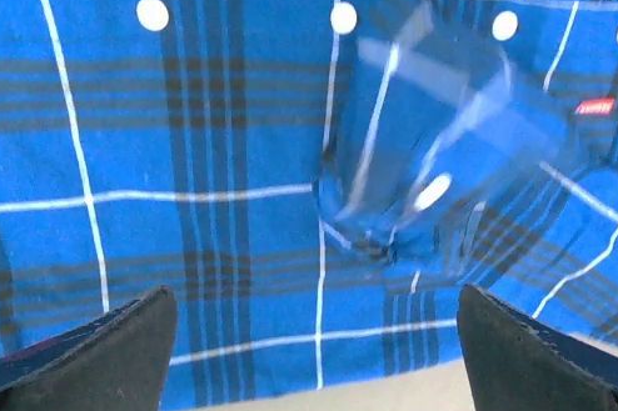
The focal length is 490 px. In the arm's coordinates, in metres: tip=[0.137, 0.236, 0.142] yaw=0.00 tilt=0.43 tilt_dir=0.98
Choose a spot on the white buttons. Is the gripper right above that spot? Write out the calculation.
White buttons: at (343, 16)
Going straight down, the gripper lands at: (259, 146)
Offset right in the picture: about 0.043 m
Offset up in the picture: about 0.063 m
Picture right, in the arm's axes = (cos(yaw), sin(yaw)) = (cos(0.00), sin(0.00)) = (1.000, 0.000)
Picture up, in the arm's axes = (-sin(yaw), cos(yaw)) = (0.000, 1.000)
Move = offset right * picture right + offset up * picture up = 0.043 * (1.000, 0.000) + 0.063 * (0.000, 1.000) = (0.043, 0.063) m
Goal = tip + move = (0.137, 0.236) + (0.043, 0.063) = (0.180, 0.299) m
Length of the move = sqrt(0.043^2 + 0.063^2) = 0.076 m
Lined up (within 0.02 m)? 0.076 >= 0.02, so no
